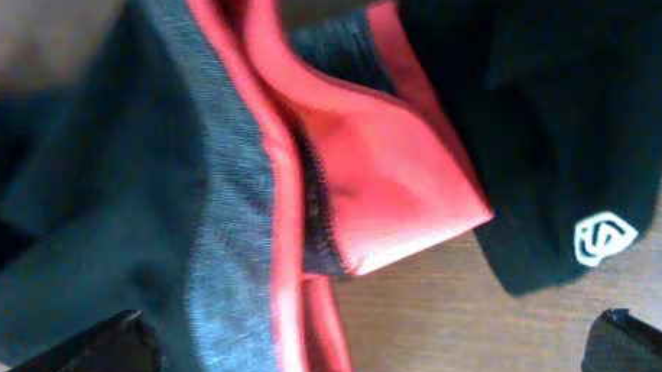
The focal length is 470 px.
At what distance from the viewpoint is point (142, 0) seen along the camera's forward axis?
15.6cm

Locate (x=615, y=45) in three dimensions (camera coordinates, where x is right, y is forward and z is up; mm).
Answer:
(75, 116, 37)

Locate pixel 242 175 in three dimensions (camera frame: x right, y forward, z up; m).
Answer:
(-0.029, 0.158, 0.004)

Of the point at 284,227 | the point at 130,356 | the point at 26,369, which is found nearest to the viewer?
the point at 26,369

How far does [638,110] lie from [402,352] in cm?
12.1

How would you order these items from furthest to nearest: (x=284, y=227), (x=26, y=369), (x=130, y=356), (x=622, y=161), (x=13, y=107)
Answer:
(x=13, y=107)
(x=284, y=227)
(x=622, y=161)
(x=130, y=356)
(x=26, y=369)

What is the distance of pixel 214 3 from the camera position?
13.8 cm

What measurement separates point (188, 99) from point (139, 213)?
2.12 inches

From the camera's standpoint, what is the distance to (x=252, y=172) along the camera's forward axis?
0.155 meters

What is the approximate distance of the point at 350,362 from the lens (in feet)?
0.657

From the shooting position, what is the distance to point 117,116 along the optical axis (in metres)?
0.190

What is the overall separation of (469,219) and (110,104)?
14.4 centimetres

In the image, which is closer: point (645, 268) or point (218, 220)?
point (645, 268)

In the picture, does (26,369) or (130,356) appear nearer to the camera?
(26,369)

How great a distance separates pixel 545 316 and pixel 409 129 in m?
0.080

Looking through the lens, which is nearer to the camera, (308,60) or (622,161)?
(622,161)

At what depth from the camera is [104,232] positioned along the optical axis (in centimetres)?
20.1

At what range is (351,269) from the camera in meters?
0.151

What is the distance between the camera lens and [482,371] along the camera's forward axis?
0.170 m

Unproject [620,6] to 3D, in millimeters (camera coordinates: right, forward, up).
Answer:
(72, 108, 45)

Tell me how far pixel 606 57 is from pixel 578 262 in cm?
5.9

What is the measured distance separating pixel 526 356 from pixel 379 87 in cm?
10.5

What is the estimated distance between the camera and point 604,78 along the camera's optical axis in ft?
0.395
